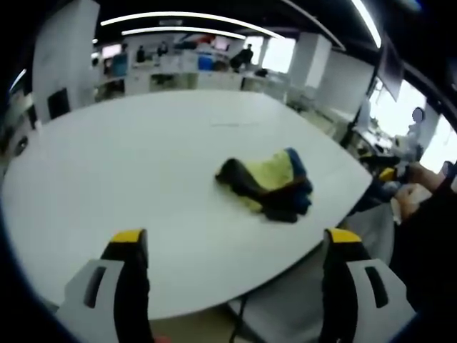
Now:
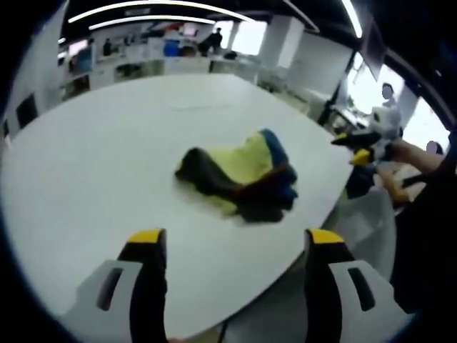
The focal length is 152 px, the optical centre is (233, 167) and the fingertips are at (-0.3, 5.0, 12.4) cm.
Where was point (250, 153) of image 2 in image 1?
[276, 166]
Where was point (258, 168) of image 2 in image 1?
[281, 179]
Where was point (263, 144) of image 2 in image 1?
[287, 160]
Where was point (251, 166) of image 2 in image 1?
[276, 177]
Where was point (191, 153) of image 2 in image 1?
[229, 162]
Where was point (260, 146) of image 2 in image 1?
[284, 162]
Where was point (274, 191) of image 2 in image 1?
[292, 198]
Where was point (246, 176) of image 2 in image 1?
[271, 184]
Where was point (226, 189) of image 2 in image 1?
[255, 192]
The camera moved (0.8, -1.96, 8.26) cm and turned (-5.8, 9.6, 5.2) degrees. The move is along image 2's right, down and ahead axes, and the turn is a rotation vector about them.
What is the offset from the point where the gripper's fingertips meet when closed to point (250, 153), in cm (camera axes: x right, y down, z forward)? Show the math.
In image 1: (276, 166)
Lens distortion: small
With the camera's turn undone = (276, 166) rotated by (5.8, -9.6, -5.2) degrees = (249, 148)
Disparity in y = 148 - 153 = -5 px, too small to triangulate
Estimated depth: about 32.5 cm
Right of the camera = (x - centre x) * depth / focal length = (250 - 233) * 32.5 / 152 = 3.6 cm
Down from the camera = (y - centre y) * depth / focal length = (153 - 167) * 32.5 / 152 = -3.0 cm
From the fingertips = (right, down, depth) - fingertips = (3.6, -3.0, 32.5) - (-0.3, 5.0, 12.4) = (3.9, -8.0, 20.1) cm
Would closing now pinch that exact spot? no
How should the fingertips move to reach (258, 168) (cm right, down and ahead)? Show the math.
In image 1: (281, 179)
Lens distortion: small
With the camera's turn undone = (281, 179) rotated by (5.8, -9.6, -5.2) degrees = (254, 160)
Disparity in y = 160 - 168 = -8 px, too small to triangulate
Estimated depth: about 31.6 cm
Right of the camera: about 5.1 cm
Down from the camera: about 0.4 cm
From the fingertips = (right, down, depth) - fingertips = (5.1, 0.4, 31.6) - (-0.3, 5.0, 12.4) = (5.4, -4.6, 19.2) cm
Would closing now pinch that exact spot? no
